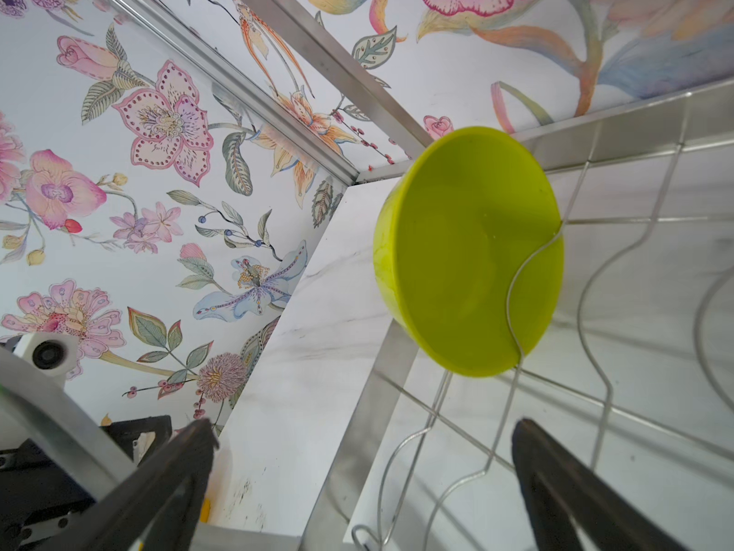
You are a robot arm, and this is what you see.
Input: what depth is the dish rack near (644, 131) at
No need to be exact. Don't use digits.
Output: fifteen centimetres
Input: in the picture how much farther away the surface at (249, 311) is than the surface at (506, 529)
No need to be exact. Don't use digits.
Output: forty-four centimetres
Input: From the camera's point of view, is the surface at (26, 181) or the lime bowl near (467, 253) farther away?
Output: the surface at (26, 181)
Input: I'd like the distance from the camera to the surface at (599, 436). No need to be exact. Don't use digits.
Output: fifteen centimetres
Input: Not the pixel distance, the real one: how far is the dish rack near (644, 131) from the lime bowl near (467, 253)? No need to be exact. Don't use digits.
Output: ten centimetres
Input: distance from camera to the surface at (327, 520)? No need to be exact. Don't use digits.
Output: nineteen centimetres
